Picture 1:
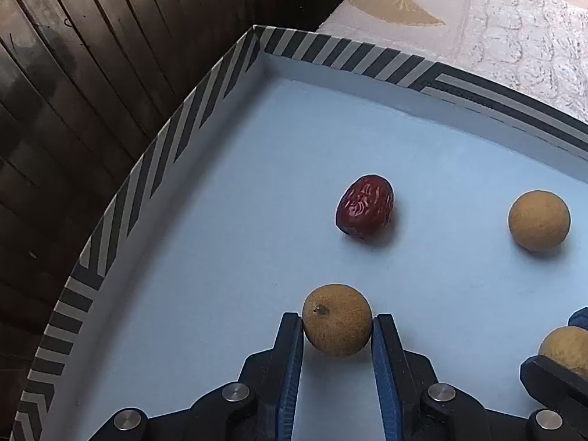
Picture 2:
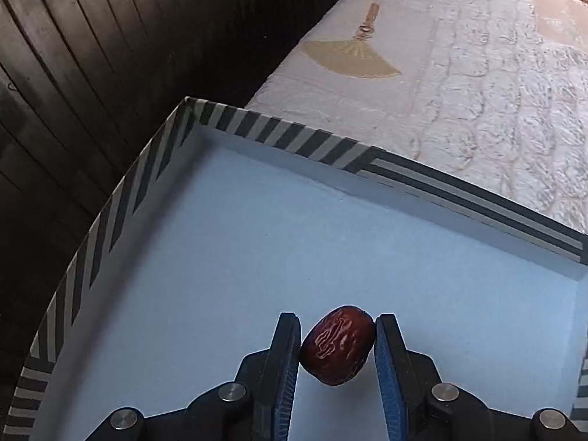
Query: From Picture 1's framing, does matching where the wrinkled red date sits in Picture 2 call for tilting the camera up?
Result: yes
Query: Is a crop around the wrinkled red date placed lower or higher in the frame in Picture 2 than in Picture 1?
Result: lower
